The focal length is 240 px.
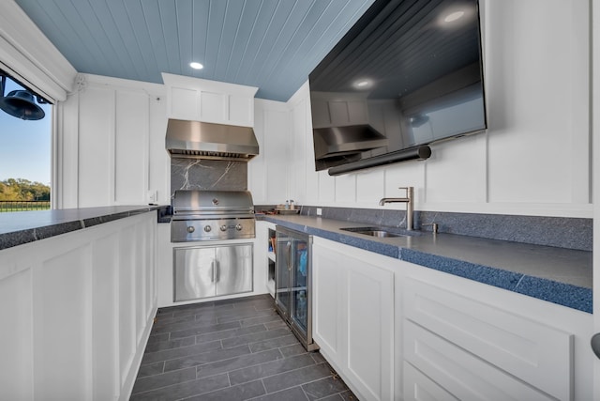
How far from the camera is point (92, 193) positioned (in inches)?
122

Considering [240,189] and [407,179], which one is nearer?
[407,179]

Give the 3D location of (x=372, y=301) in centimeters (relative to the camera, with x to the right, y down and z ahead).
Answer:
(37, 51, 124)

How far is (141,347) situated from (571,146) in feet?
8.98

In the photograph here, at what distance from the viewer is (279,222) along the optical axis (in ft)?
8.07

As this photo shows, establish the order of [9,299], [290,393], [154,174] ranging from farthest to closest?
1. [154,174]
2. [290,393]
3. [9,299]

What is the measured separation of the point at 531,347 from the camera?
64cm

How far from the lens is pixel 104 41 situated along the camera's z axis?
2348 mm

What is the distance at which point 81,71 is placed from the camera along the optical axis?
2951mm

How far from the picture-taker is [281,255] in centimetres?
252

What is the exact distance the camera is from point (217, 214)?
3012 millimetres

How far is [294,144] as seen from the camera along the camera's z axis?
368 centimetres

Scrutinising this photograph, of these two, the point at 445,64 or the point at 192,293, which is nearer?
the point at 445,64

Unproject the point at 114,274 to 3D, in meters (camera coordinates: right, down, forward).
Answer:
(-0.92, 0.37, 1.21)

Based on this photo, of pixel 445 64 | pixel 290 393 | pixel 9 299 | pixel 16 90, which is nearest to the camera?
pixel 9 299

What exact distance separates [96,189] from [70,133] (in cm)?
72

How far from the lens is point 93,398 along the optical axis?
0.93 m

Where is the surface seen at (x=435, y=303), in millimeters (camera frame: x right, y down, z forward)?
(499, 380, 898)

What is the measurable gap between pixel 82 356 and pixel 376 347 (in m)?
1.22

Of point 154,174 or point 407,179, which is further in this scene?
point 154,174

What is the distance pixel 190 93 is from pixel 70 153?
5.43ft

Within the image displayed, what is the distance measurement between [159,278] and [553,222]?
3.25 meters

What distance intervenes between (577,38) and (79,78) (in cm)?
437
